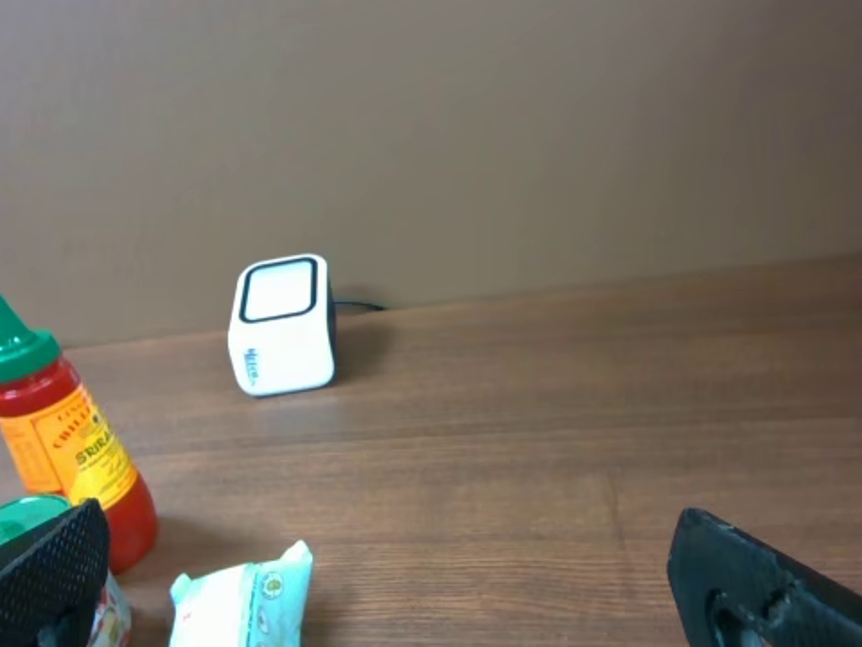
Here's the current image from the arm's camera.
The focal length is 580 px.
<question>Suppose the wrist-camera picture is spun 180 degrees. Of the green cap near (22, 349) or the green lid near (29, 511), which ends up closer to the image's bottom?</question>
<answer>the green cap</answer>
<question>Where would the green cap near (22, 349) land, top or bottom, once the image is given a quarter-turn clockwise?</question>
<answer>top</answer>
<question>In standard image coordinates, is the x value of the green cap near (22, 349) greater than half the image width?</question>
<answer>no</answer>
